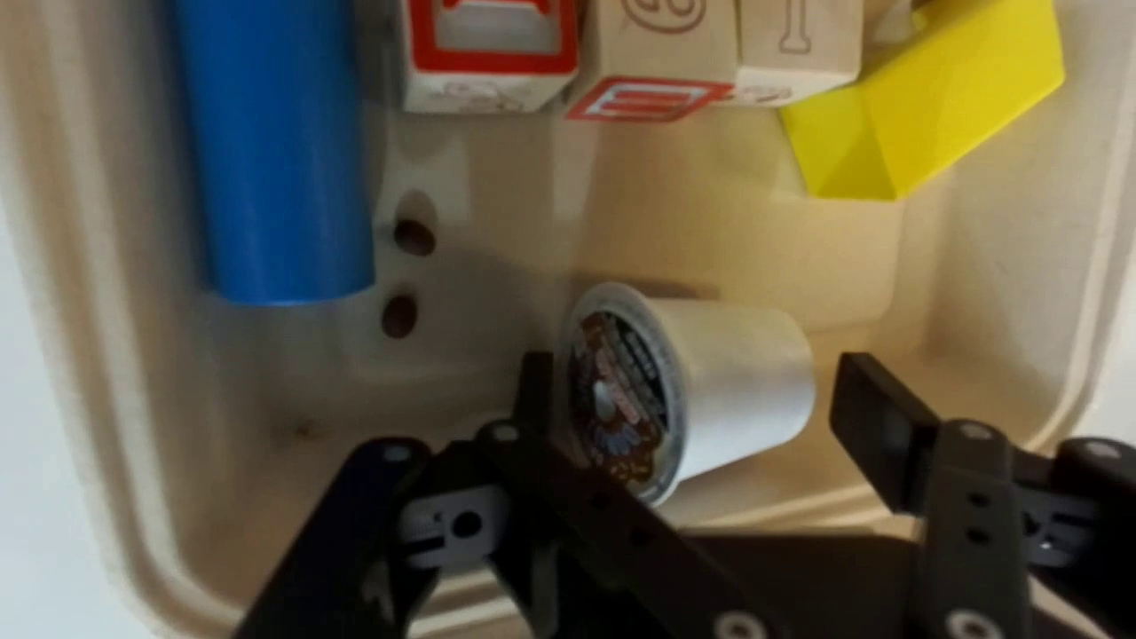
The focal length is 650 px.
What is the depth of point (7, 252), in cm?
12.7
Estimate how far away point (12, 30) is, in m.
0.087
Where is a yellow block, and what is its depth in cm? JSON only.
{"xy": [924, 107], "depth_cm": 14.9}
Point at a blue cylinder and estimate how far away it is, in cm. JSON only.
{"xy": [280, 160], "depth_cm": 11.5}
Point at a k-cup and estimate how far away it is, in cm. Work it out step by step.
Position in the image: (736, 381)
Edge pixels: (663, 500), (698, 300)
Apparent span = √((698 - 663)² + (500 - 300)²) = 203 px
Actual span ≈ 4.2 cm
Distance from the camera = focal length × actual span / apparent span = 650 × 4.2 / 203 = 13.4 cm
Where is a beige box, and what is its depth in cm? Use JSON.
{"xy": [1088, 356], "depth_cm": 18.1}
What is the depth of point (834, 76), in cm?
13.9
